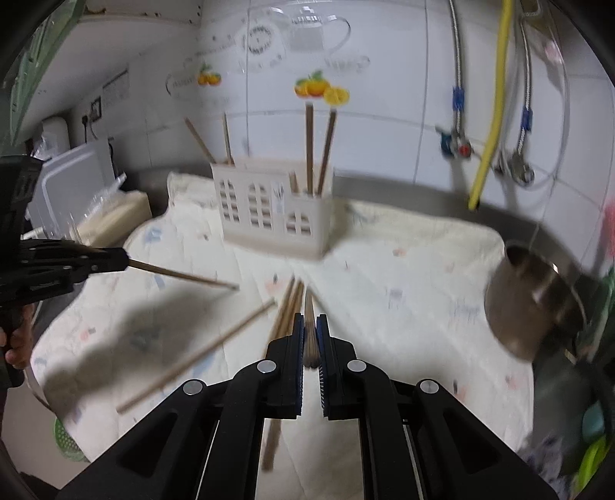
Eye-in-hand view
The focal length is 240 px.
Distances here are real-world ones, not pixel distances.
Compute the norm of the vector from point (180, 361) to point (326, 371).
about 21.7 centimetres
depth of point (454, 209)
about 36.6 centimetres
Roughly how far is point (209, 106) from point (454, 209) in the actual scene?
about 53.3 centimetres
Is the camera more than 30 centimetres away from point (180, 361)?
no
